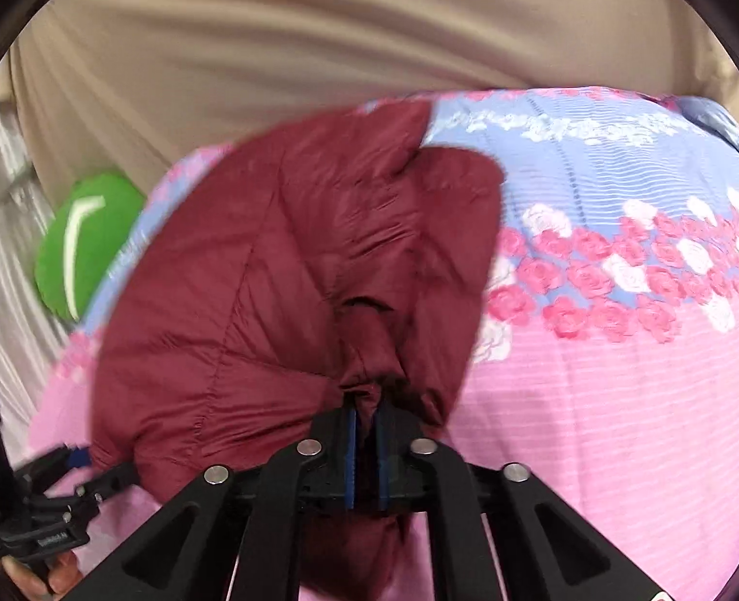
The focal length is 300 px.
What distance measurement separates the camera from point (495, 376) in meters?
0.125

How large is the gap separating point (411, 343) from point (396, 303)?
17 millimetres

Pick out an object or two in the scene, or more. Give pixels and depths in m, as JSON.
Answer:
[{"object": "jacket", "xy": [277, 290], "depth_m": 0.128}, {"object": "bedspread", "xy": [606, 376], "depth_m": 0.104}]

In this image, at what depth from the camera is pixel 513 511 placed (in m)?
0.049

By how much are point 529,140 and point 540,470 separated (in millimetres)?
250

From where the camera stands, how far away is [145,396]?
10.7cm

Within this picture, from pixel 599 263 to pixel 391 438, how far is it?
0.161 m

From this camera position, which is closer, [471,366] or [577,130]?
[471,366]

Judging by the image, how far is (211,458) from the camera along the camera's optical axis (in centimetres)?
10.4

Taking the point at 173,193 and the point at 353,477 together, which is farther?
the point at 173,193

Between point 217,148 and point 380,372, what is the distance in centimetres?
44.6

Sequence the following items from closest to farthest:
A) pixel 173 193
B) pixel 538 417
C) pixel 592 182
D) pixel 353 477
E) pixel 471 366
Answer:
1. pixel 353 477
2. pixel 538 417
3. pixel 471 366
4. pixel 592 182
5. pixel 173 193

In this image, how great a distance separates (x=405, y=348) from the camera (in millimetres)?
112

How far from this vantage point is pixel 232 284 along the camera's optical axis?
0.421ft

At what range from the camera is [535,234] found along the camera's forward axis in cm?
16.4

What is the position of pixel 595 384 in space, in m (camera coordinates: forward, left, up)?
(0.104, -0.106, -0.038)

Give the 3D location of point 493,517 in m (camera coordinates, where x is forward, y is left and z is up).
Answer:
(0.058, -0.034, -0.057)

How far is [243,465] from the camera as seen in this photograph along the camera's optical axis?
0.104 metres
